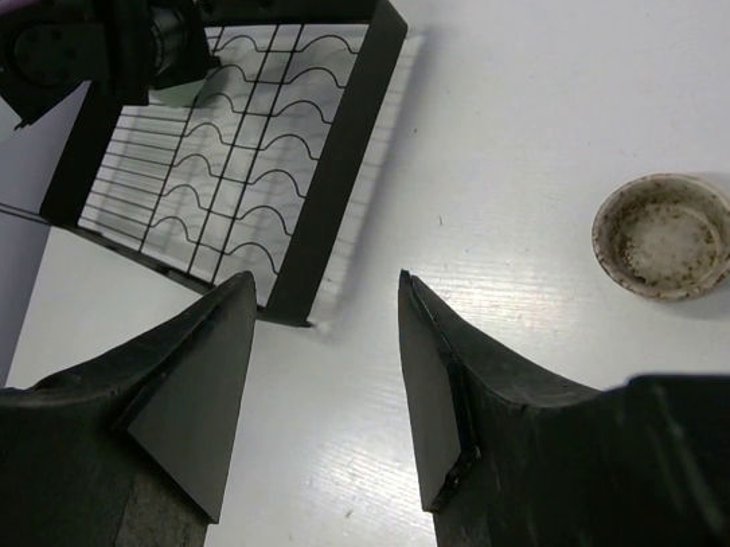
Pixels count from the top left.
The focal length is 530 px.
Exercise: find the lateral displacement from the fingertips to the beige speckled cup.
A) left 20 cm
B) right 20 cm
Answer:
B
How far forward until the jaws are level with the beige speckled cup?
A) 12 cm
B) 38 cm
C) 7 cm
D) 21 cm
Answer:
A
